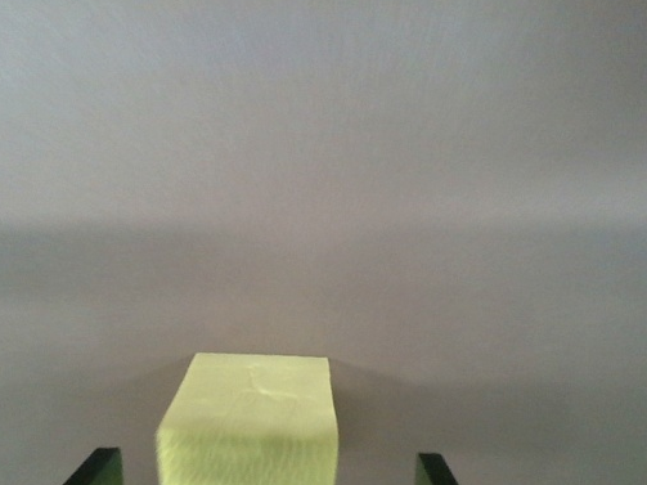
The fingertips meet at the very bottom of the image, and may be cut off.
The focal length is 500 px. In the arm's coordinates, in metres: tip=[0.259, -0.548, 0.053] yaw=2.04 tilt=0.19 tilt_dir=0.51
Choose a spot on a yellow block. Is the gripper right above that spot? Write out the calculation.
Yellow block: pixel (247, 432)
Spot straight below the gripper: (270, 471)
Offset right in the image ≈ -0.007 m
Offset up in the image ≈ 0.013 m
Image right, in the arm's axes = (cos(yaw), sin(yaw)) = (cos(2.04), sin(2.04)) = (-0.452, 0.892)
Image up, in the arm's axes = (-sin(yaw), cos(yaw)) = (-0.892, -0.452)
Move = offset right × image right + offset up × image up = -0.007 × (-0.452, 0.892) + 0.013 × (-0.892, -0.452) = (-0.008, -0.012) m
Goal = tip + move = (0.259, -0.548) + (-0.008, -0.012) = (0.251, -0.560) m
Distance to move = √((-0.008)² + (-0.012)²) = 0.014 m
Lined up (within 0.02 m)? 0.014 < 0.02, so yes
